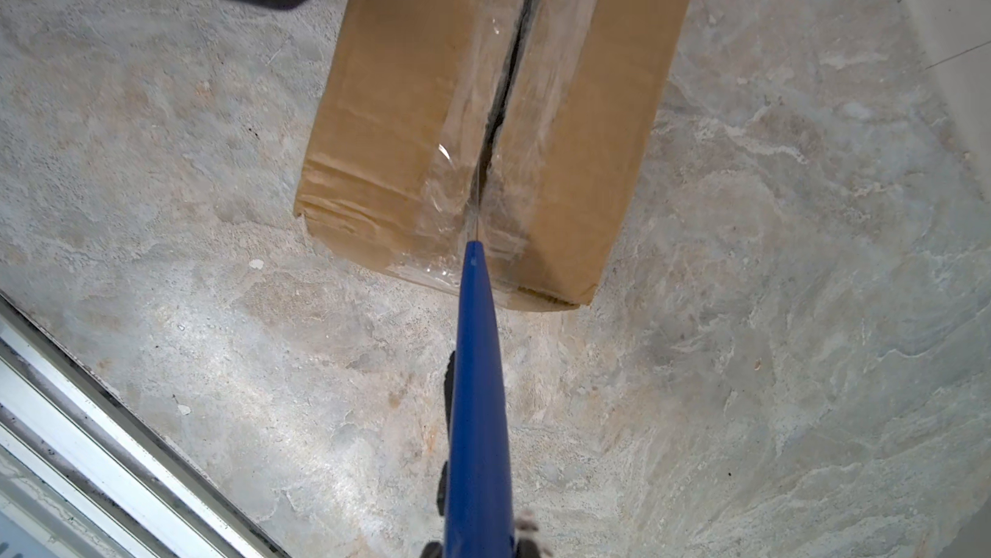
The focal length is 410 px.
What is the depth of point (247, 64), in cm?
28.1
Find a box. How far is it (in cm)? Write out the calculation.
Pixel: (506, 41)
Endpoints: (336, 47), (648, 134)
Span in the image = √((648 − 336)² + (134 − 47)²) = 324 px
Actual span ≈ 12.8 cm
Depth = focal length × actual span ÷ span in the image = 410 × 12.8 ÷ 324 = 16.2 cm
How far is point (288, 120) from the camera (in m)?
0.289
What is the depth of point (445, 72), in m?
0.155
